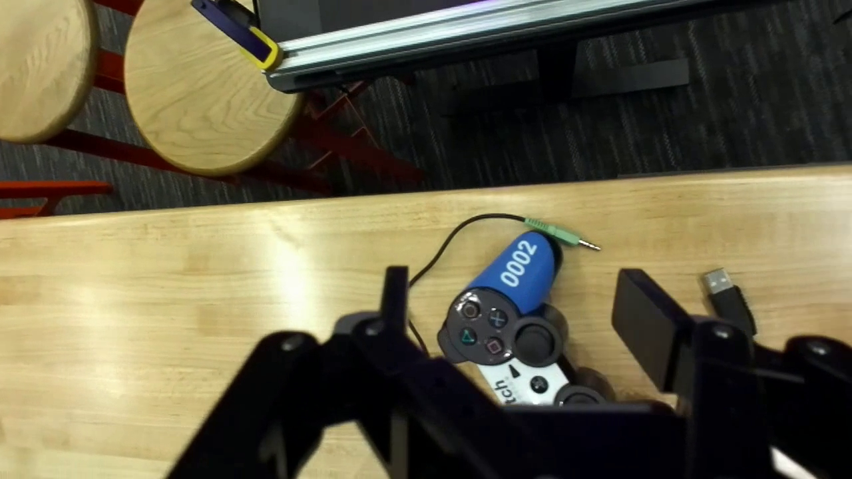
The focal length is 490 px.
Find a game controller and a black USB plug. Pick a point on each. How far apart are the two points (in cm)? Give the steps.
Game controller: pixel (504, 330), depth ≈ 28.4 cm
Black USB plug: pixel (726, 297), depth ≈ 28.6 cm
Difference across the image ≈ 13.2 cm
Depth difference = 28.6 − 28.4 = 0.2 cm
Total distance = √(difference across the image² + depth difference²) = √(13.2² + 0.2²) = 13.2 cm
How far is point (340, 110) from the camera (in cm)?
137.9
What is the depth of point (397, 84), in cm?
135.7
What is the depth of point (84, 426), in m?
0.430
